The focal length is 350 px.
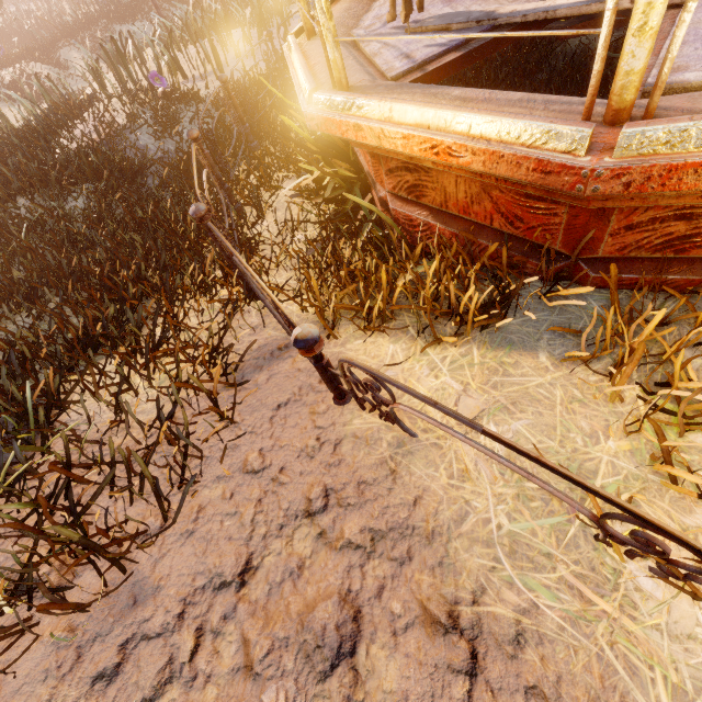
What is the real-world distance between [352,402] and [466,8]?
3.84 meters

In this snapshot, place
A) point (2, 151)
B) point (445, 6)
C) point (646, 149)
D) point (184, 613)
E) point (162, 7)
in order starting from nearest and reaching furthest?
1. point (646, 149)
2. point (184, 613)
3. point (445, 6)
4. point (2, 151)
5. point (162, 7)

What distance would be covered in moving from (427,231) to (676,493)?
2.52m

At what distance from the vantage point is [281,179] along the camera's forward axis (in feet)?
18.6

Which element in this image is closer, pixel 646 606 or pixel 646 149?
pixel 646 606

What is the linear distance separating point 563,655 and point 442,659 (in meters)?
0.40

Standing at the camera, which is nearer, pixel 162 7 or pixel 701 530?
pixel 701 530

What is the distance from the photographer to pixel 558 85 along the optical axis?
491cm

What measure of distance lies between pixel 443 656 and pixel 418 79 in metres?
3.57

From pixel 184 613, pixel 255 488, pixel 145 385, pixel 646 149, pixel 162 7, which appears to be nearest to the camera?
pixel 646 149

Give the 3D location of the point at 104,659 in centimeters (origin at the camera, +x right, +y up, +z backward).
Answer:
(-104, -131, -149)

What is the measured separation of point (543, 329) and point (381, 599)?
1841mm

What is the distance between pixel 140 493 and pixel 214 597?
0.68 metres

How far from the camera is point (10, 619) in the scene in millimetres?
1618

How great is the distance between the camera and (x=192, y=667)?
1.42 meters

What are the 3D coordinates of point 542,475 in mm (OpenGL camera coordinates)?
(895, -582, -1642)

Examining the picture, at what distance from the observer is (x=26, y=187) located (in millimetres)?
5922

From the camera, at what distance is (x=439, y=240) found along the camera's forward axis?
9.75 ft

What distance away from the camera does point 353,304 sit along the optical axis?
314 cm

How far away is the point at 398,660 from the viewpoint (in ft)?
4.16

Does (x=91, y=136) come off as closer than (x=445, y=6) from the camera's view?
No

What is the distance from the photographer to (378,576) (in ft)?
4.91

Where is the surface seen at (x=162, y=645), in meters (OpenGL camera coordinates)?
(-0.80, -1.26, -1.50)
